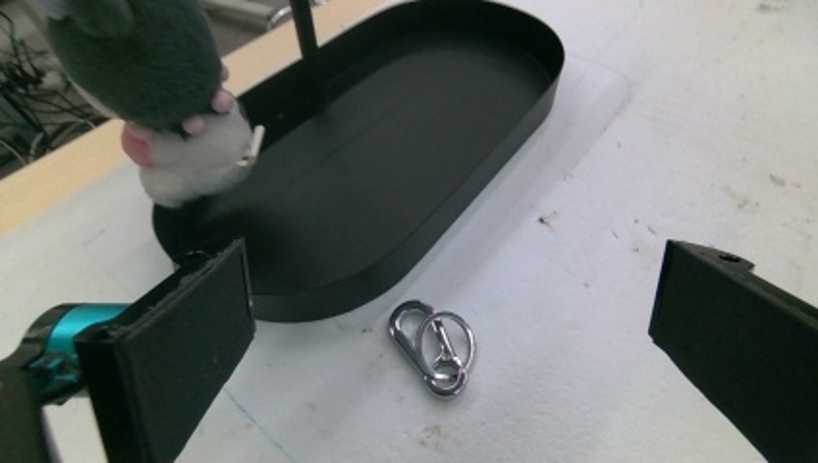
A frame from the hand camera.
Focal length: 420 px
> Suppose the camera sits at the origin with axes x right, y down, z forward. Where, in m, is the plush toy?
(-0.105, -0.071, 0.158)
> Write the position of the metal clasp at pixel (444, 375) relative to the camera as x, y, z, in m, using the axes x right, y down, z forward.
(0.015, 0.063, 0.183)
